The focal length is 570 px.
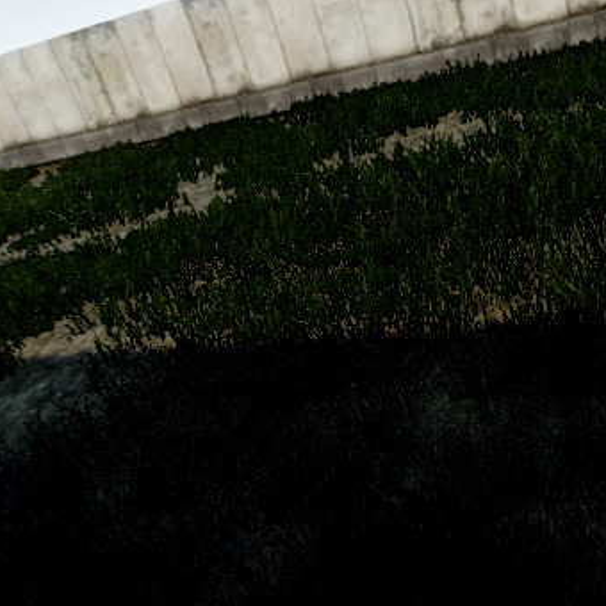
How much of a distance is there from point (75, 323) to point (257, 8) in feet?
36.0

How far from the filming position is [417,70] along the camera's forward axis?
13658 millimetres

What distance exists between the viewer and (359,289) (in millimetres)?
5317

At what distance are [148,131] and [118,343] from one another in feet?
43.5

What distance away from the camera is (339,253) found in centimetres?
632

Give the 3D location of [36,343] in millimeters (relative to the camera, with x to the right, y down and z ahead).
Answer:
(-3036, 404, 7152)

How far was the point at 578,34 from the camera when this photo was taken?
11.9 meters

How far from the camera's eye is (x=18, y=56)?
1785 centimetres

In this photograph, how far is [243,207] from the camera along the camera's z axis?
331 inches

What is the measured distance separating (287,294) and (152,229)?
3567mm

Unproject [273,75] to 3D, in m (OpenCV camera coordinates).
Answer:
(-0.85, -6.28, 15.19)

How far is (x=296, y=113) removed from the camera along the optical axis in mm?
14830

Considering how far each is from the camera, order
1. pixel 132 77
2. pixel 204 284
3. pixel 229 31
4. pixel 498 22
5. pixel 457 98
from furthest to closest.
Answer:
pixel 132 77 → pixel 229 31 → pixel 498 22 → pixel 457 98 → pixel 204 284

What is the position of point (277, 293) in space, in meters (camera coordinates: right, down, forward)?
(-0.25, -0.12, 5.87)

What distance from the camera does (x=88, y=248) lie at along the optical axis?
9.17 m

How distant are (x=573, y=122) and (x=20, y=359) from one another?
23.3ft

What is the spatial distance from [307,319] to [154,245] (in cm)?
384

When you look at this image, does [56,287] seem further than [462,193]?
Yes

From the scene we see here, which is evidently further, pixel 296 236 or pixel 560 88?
pixel 560 88

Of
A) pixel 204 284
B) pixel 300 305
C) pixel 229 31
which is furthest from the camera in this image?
pixel 229 31

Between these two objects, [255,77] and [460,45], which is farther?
[255,77]

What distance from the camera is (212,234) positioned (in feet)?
26.6

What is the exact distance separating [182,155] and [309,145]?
4264 mm
